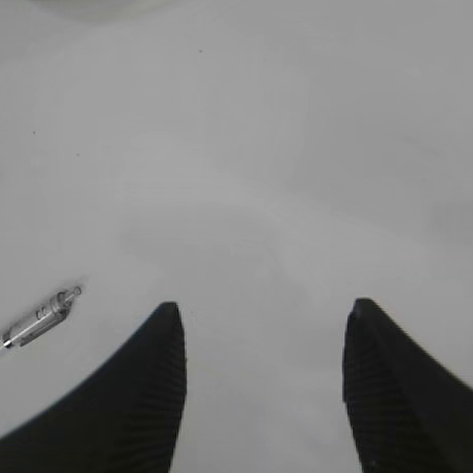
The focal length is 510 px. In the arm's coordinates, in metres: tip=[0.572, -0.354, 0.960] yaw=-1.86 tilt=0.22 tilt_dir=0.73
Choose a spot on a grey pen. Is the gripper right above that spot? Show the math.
Grey pen: pixel (10, 340)
Going straight down, the gripper lands at: (313, 162)
Offset right in the picture ≈ -0.189 m
Offset up in the picture ≈ -0.120 m
Picture right, in the arm's axes = (cos(yaw), sin(yaw)) = (cos(-1.86), sin(-1.86)) = (-0.285, -0.958)
Picture up, in the arm's axes = (-sin(yaw), cos(yaw)) = (0.958, -0.285)
Move = offset right * picture right + offset up * picture up = -0.189 * (-0.285, -0.958) + (-0.120) * (0.958, -0.285) = (-0.061, 0.215) m
Target = tip + move = (0.572, -0.354) + (-0.061, 0.215) = (0.511, -0.139) m
Length of the move = sqrt((-0.061)^2 + 0.215^2) = 0.223 m
Lined up (within 0.02 m)? 0.223 >= 0.02, so no
